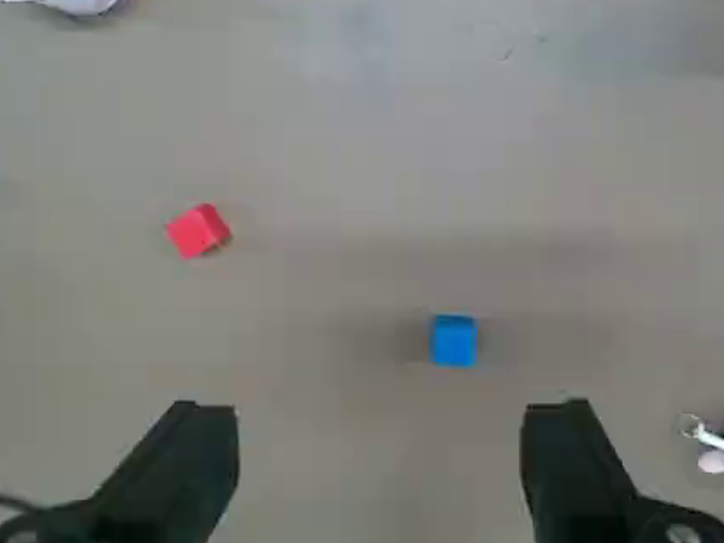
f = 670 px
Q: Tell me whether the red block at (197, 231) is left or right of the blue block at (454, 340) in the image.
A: Left
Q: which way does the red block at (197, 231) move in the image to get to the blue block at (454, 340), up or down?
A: Down
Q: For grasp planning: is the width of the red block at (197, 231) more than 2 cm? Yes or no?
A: Yes
